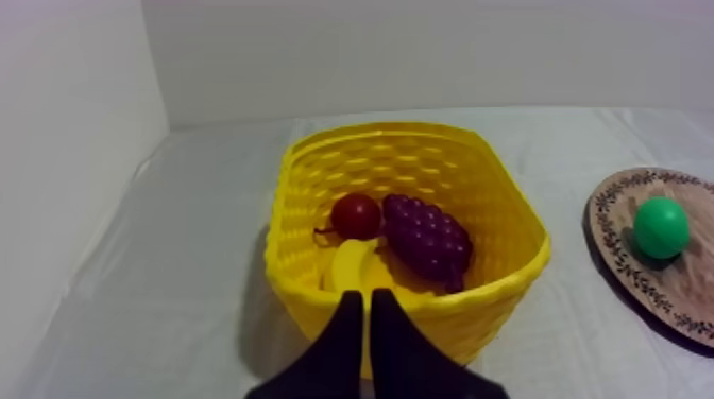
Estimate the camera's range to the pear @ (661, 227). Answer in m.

Looks like 0.330 m.

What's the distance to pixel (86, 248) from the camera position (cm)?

Somewhere near 45.4 cm.

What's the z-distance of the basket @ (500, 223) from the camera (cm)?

Approximately 32.3 cm.

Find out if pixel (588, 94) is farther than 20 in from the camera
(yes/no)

yes

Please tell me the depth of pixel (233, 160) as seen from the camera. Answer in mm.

Maybe 599 mm.

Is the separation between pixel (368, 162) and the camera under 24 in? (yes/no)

yes

